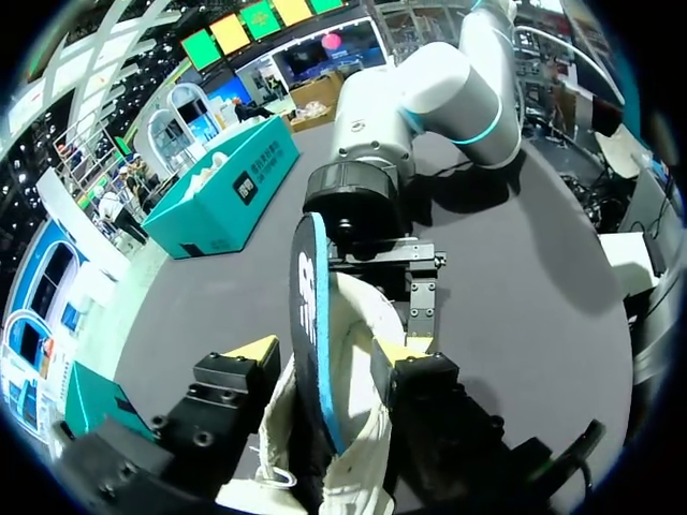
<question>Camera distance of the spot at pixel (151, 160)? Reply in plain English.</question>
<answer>Close to 3.715m.</answer>
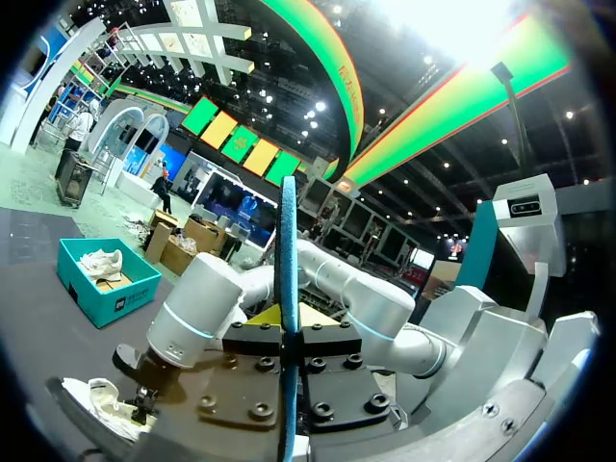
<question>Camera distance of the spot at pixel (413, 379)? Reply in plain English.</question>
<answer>Close to 0.370m.</answer>
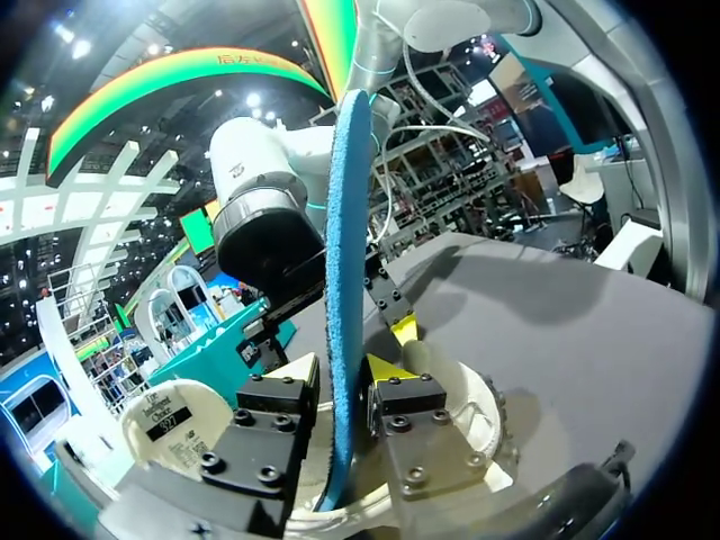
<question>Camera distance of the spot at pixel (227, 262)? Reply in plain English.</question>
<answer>Close to 0.143m.</answer>
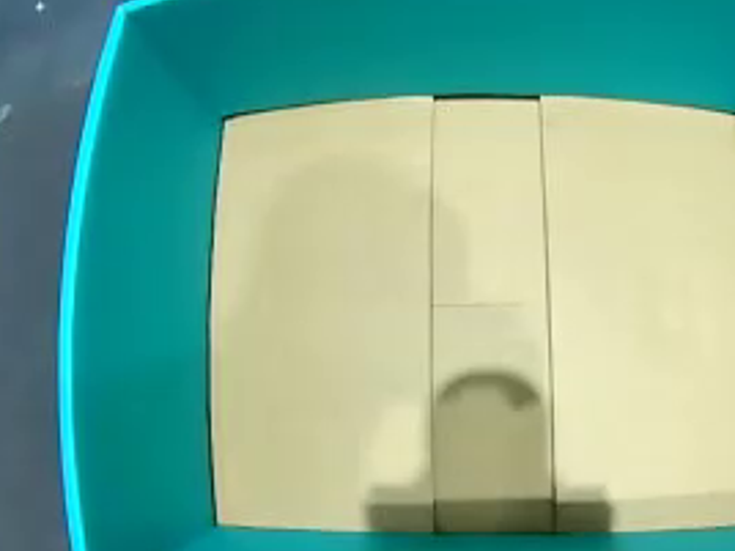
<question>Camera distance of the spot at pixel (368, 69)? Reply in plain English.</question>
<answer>Close to 0.338m.</answer>
